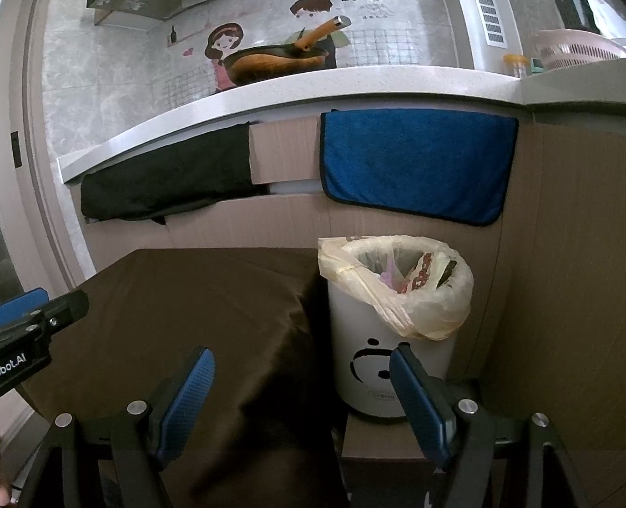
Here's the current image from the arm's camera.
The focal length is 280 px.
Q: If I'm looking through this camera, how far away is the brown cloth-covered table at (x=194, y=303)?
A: approx. 42.4 centimeters
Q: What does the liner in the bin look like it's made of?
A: It looks like thin, crinkly plastic.
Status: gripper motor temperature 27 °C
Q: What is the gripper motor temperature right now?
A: The gripper motor temperature is 27 °C.
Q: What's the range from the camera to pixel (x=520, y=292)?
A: approx. 45.8 centimeters
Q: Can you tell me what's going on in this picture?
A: Black and blue robot grippers reach toward a kitchen area with a dark brown cloth-covered surface, a lined white bin, and dark and blue towels hanging below a pale countertop.
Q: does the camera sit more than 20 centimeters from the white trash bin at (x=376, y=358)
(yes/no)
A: yes
